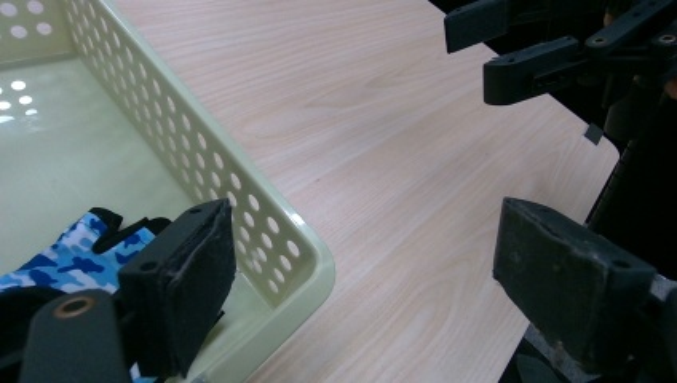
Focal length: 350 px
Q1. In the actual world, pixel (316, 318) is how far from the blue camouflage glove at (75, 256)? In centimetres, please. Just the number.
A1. 13.5

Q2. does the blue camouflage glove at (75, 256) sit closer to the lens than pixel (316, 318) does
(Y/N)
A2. Y

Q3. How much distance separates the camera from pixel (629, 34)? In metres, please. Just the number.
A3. 0.154

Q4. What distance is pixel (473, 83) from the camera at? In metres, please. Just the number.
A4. 0.445

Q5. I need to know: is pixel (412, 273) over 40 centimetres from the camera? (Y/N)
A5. N

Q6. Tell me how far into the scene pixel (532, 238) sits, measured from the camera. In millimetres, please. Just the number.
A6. 79

